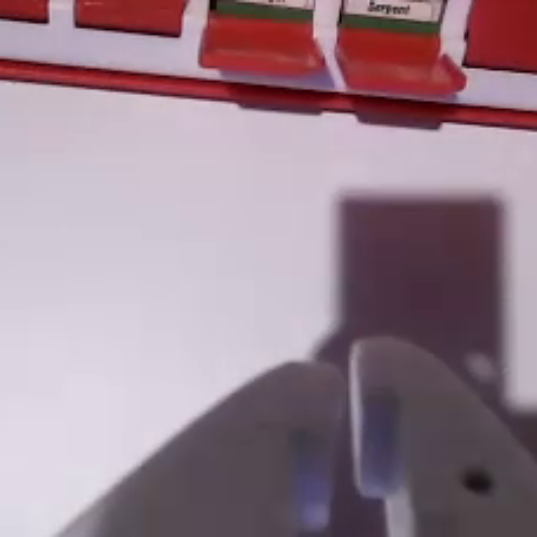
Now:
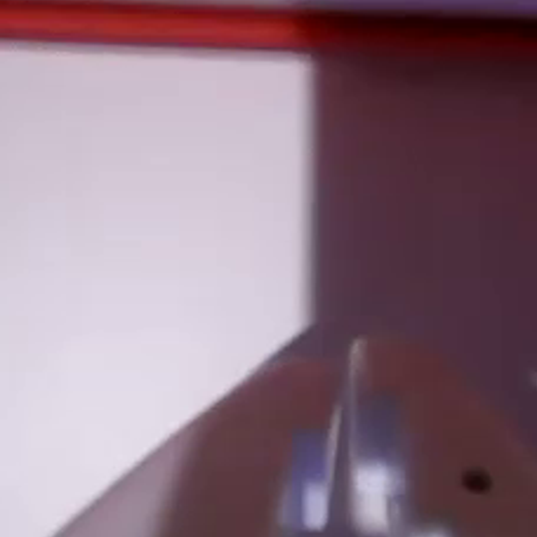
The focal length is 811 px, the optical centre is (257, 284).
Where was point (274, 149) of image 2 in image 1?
[192, 139]
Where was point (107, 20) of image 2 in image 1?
[125, 81]
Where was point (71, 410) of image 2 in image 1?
[102, 243]
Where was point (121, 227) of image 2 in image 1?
[126, 168]
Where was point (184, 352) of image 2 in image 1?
[151, 221]
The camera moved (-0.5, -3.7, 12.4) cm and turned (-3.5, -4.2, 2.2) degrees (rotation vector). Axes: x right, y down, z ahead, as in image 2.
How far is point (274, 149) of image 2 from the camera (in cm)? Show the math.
Match in image 1: (192, 139)
Lens distortion: small
Corrected for the turn = (192, 139) rotated by (3.5, 4.2, -2.2) degrees = (245, 89)
Parallax in y = 89 − 149 = -60 px
Pixels from centre = 89 − 284 = -195 px
Depth = (focal length × move down − pixels from centre × move ahead) / parallax = (811 × (-3.7) − (-195) × 12.4) / (-60) = (-3000.7 − (-2418)) / (-60) = -582.7 / (-60) = 9.7 cm
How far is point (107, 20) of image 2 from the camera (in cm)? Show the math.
Match in image 1: (125, 81)
Lens distortion: small
Corrected for the turn = (125, 81) rotated by (3.5, 4.2, -2.2) degrees = (175, 34)
Parallax in x = 175 − 107 = 68 px
Pixels from centre = 175 − 257 = -82 px
Depth = (focal length × move right − pixels from centre × move ahead) / parallax = (811 × (-0.5) − (-82) × 12.4) / 68 = (-405.5 − (-1016.8)) / 68 = 611.3 / 68 = 9.0 cm
